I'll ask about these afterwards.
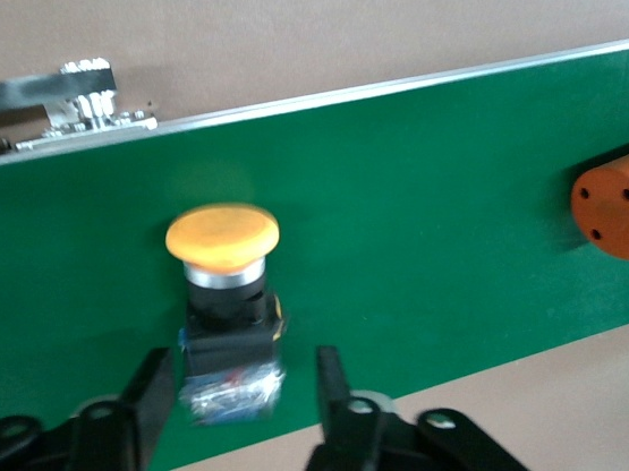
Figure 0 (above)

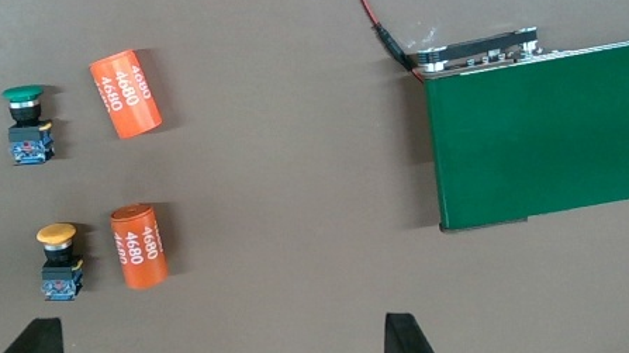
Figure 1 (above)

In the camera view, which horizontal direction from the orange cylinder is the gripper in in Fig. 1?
right
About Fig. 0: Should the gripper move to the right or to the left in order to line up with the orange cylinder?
right
